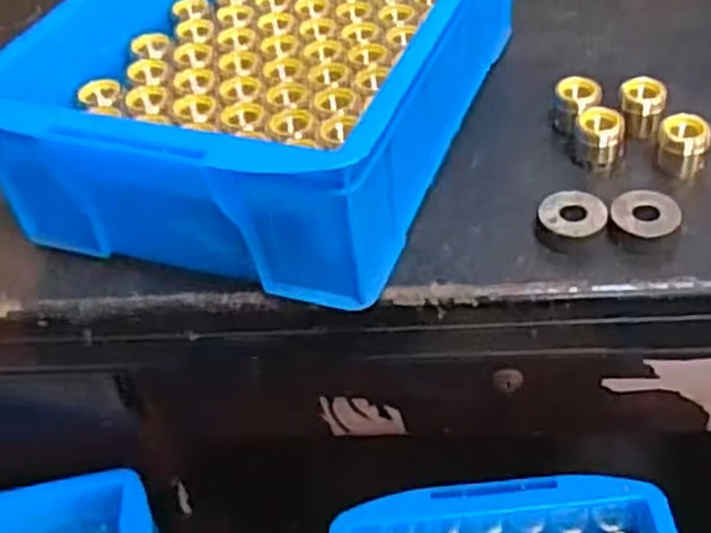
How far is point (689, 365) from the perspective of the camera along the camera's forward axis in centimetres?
61.9

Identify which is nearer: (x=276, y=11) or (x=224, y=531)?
(x=276, y=11)

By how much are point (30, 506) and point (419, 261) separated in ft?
1.788

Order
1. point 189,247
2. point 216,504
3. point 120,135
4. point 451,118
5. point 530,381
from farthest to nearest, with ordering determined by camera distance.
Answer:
point 216,504 → point 530,381 → point 451,118 → point 189,247 → point 120,135

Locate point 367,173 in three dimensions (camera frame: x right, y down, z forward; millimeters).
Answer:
(7, -47, 427)

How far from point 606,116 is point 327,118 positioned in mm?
180

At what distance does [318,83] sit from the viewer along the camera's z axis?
531 millimetres

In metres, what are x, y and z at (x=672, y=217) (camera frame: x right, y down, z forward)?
(0.184, -0.029, 0.479)

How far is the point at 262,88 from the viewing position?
534 mm

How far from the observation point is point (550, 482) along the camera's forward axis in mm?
616

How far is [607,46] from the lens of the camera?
63.9 centimetres

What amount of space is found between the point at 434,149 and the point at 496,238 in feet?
0.250

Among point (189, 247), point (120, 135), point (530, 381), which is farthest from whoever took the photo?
point (530, 381)

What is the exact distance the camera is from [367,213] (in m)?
0.440

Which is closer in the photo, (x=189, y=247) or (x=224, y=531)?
(x=189, y=247)

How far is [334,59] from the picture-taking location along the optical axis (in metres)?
0.550

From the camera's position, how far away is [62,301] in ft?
1.659

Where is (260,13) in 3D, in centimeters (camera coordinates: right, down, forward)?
(-6.6, -18.0, 60.5)

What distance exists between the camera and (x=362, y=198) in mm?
430

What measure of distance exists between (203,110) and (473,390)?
11.79 inches

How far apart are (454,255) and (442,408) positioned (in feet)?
0.711

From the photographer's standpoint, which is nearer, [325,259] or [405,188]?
[325,259]

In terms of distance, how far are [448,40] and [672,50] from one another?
213 millimetres
